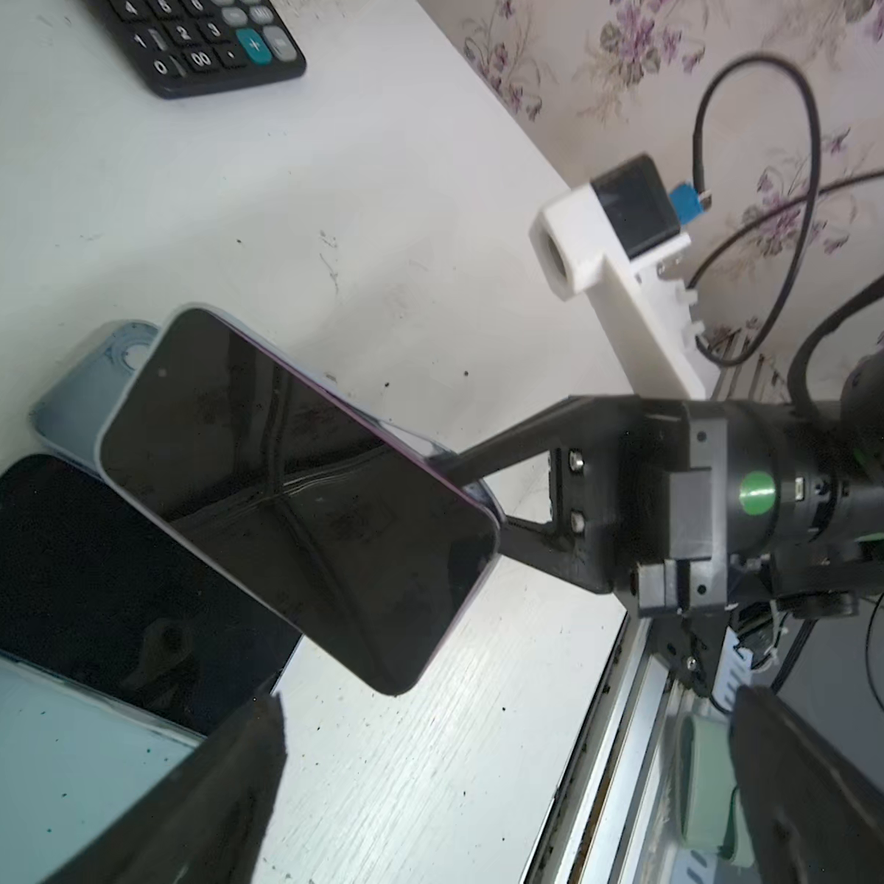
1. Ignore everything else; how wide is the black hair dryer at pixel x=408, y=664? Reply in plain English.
I can't find the black hair dryer in this picture.
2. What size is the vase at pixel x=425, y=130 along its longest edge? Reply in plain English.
The camera can't see the vase from here.
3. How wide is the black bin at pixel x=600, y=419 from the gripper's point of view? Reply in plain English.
This image doesn't seem to have a black bin in it.
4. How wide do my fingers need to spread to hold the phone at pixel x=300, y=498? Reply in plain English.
6.8 cm or so.
